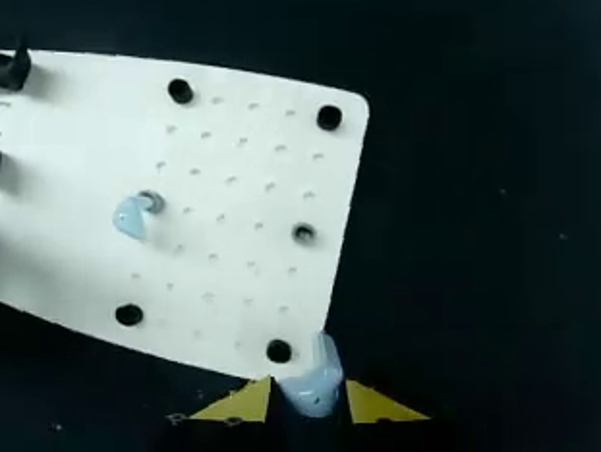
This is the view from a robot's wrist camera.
The real-world distance between the surface at (509, 400) and the surface at (426, 157) is approximately 15.5 cm.
A string stretched from the surface at (460, 252) to the surface at (234, 159) would measure 13.1 cm.
A string stretched from the surface at (174, 190) to the surface at (176, 49) would measure 8.7 cm.
From where the picture was taken, the surface at (176, 49) is about 21.7 cm away.
From the viewpoint of this photo, the surface at (460, 252) is 21.2 cm away.
The z-distance from the camera to the surface at (346, 70) is 21.7 cm.
